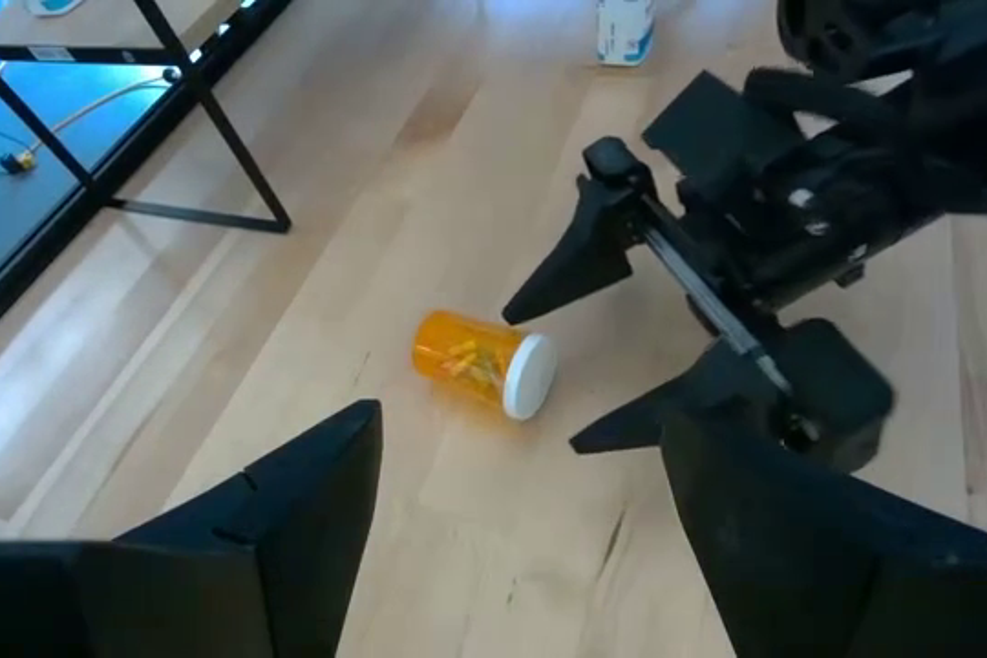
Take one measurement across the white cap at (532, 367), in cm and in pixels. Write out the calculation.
Actual span ≈ 4.3 cm
Edges: (512, 417), (545, 338)
Apparent span = √((545 - 512)² + (417 - 338)²) = 86 px
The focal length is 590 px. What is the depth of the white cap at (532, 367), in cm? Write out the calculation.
Distance from the camera = focal length × actual span / apparent span = 590 × 4.3 / 86 = 29.5 cm
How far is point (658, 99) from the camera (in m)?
0.444
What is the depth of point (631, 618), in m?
0.252
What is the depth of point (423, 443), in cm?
32.1
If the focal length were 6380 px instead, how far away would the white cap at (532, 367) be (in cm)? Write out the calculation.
Distance from the camera = focal length × actual span / apparent span = 6380 × 4.3 / 86 = 319.0 cm
